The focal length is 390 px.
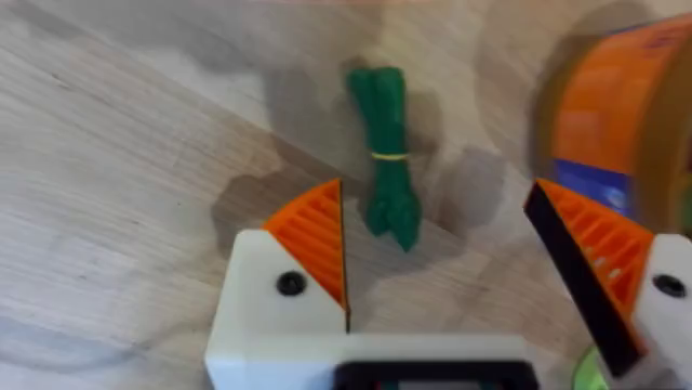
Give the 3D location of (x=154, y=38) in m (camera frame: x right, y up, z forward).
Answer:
(-0.092, 0.078, 0.192)

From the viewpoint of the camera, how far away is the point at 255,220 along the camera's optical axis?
0.22 m

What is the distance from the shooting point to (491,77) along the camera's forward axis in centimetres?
25.4

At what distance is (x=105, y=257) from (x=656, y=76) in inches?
11.36

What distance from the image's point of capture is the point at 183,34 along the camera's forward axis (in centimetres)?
19.5

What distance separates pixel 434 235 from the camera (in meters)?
0.26

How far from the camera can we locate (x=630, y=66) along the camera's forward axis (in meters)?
0.21

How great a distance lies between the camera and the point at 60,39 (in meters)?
0.18

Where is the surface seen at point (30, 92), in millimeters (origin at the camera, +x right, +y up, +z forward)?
(-143, 49, 180)

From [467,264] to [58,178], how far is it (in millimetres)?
243

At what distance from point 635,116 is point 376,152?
130 mm

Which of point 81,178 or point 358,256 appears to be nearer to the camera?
point 81,178

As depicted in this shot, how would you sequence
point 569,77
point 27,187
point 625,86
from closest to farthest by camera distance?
point 27,187 → point 625,86 → point 569,77

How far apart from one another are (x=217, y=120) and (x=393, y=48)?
10.9 centimetres

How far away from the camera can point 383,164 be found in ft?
0.74

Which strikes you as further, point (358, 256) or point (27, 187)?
point (358, 256)

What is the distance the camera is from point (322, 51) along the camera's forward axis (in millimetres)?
218

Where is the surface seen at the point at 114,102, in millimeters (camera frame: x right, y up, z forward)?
(-111, 47, 191)

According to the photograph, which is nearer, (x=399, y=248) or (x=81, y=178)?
(x=81, y=178)

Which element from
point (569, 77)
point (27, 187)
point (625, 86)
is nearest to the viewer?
point (27, 187)

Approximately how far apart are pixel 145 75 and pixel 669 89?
25.0 cm

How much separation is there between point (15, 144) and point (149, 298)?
3.77 inches

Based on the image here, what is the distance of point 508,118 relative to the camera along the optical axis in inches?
10.35
